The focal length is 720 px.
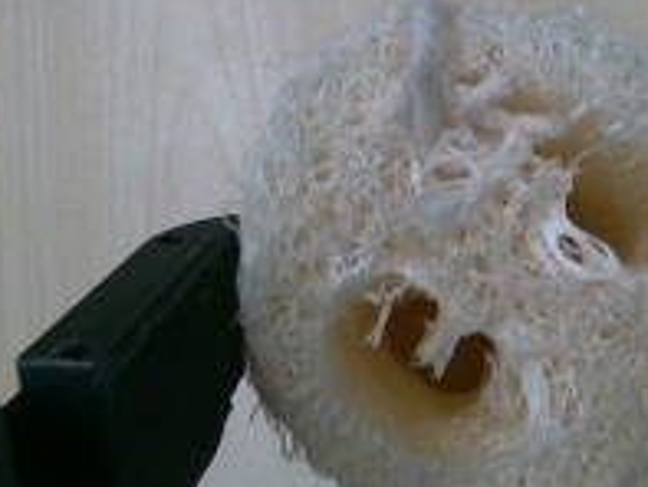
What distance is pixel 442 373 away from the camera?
83mm

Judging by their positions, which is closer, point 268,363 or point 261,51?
point 268,363

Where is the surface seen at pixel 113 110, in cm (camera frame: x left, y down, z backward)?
(4.9, -3.2, -17.8)

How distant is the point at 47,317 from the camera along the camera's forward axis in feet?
0.588

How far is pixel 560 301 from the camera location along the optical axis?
0.252ft

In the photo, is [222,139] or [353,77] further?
[222,139]

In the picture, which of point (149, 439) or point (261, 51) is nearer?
point (149, 439)

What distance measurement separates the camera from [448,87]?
75mm

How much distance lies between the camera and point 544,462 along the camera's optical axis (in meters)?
0.078

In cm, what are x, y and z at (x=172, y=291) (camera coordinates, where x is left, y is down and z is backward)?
(1.6, 0.5, -8.0)

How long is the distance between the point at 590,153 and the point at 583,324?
0.062 feet

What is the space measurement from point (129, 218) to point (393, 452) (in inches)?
4.41

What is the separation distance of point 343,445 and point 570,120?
0.145 ft

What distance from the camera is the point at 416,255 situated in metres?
0.078

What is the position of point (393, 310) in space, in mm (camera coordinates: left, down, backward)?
(-8, 8, -81)

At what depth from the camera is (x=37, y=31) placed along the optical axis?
0.184 meters

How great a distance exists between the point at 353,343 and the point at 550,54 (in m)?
0.039

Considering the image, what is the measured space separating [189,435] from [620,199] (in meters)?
0.054

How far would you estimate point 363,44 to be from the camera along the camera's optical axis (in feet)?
0.253

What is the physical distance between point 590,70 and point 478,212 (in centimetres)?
1.9

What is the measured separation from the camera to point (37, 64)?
0.184 metres
